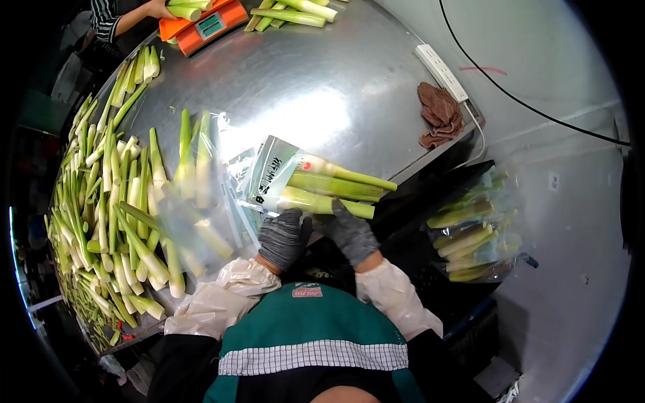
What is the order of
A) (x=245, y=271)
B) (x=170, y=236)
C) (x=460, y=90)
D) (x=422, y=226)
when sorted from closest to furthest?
(x=245, y=271) < (x=170, y=236) < (x=460, y=90) < (x=422, y=226)

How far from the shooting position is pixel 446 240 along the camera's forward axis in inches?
24.36

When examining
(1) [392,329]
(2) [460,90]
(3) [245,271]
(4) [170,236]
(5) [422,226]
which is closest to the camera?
(1) [392,329]

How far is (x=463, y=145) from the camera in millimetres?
610

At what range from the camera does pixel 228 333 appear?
0.207 m

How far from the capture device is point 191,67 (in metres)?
0.444

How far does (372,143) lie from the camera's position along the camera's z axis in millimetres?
458

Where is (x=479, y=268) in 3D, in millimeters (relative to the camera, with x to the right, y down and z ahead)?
(518, 215, 511)

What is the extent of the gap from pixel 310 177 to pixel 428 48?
0.533 metres

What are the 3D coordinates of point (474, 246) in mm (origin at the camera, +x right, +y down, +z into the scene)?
(485, 139, 518)

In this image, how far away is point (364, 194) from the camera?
0.409 meters

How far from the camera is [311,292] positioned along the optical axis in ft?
0.894

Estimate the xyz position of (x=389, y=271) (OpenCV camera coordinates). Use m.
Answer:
(0.114, 0.116, 0.325)

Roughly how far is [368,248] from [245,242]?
0.895ft

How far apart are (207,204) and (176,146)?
0.208 metres

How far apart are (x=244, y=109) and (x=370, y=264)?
44.9 cm

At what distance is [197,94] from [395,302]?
0.685 m

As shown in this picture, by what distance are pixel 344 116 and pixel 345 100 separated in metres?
0.042

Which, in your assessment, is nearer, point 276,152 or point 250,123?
point 276,152

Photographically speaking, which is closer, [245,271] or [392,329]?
[392,329]

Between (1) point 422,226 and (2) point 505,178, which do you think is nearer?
(2) point 505,178

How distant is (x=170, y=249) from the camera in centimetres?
38.7

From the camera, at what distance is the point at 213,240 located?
0.414 m
